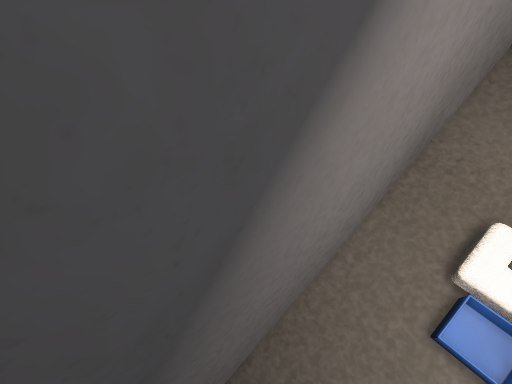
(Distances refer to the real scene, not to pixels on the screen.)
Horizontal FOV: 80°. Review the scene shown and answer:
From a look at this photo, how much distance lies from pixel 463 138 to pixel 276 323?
1.876 metres

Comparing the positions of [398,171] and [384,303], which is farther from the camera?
[398,171]

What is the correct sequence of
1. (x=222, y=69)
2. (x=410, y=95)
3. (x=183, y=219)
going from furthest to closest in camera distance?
(x=410, y=95), (x=183, y=219), (x=222, y=69)

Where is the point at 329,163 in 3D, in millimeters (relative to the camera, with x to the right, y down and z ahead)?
(256, -99, 1053)

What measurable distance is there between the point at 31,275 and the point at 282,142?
554mm

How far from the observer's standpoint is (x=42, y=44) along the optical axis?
11.96 inches

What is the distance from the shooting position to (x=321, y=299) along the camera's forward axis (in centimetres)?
201.3

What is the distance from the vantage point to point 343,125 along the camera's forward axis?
3.123 feet

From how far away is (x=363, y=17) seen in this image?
2.249ft

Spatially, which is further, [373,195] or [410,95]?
[373,195]

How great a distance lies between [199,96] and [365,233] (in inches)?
74.47

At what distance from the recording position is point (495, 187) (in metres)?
2.009

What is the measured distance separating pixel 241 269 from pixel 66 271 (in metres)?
0.614

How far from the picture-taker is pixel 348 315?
193.1 centimetres

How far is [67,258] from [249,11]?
476 millimetres

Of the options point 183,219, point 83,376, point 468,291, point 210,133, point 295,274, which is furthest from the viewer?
point 468,291

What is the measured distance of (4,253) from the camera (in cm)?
40.0

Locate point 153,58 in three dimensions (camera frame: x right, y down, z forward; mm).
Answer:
(-133, -173, 393)

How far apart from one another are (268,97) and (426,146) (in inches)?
81.34

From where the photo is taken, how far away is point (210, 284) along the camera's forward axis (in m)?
0.923

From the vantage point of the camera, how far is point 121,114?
15.98 inches

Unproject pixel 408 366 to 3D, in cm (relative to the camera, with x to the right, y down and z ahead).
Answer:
(87.8, 100.4, 174.3)

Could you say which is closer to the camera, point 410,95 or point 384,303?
point 410,95
